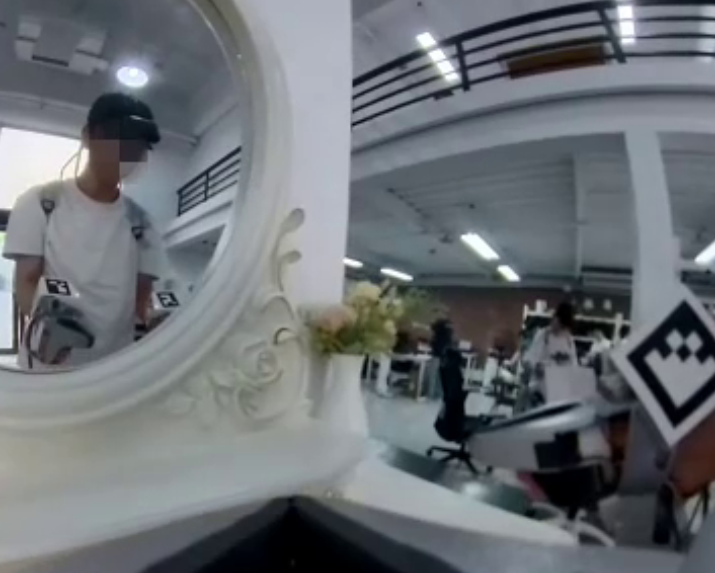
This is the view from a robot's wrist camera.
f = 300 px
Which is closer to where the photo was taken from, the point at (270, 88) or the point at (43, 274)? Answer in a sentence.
In this photo, of the point at (270, 88) and the point at (43, 274), the one closer to the camera is the point at (43, 274).
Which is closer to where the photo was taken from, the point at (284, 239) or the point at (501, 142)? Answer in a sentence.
In this photo, of the point at (284, 239) and the point at (501, 142), the one closer to the camera is the point at (284, 239).
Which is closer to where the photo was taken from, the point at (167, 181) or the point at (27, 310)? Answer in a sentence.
In this photo, of the point at (167, 181) and the point at (27, 310), the one closer to the camera is the point at (27, 310).
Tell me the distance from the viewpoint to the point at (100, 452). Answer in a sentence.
Relative to the camera, the point at (100, 452) sits at a depth of 8.3 inches.
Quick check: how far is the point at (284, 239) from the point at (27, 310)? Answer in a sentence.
The distance from the point at (284, 239) to the point at (27, 310) is 13.0 inches.
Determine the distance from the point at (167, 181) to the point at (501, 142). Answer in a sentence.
The Euclidean distance from the point at (167, 181) to the point at (501, 142) measures 99.8 inches.
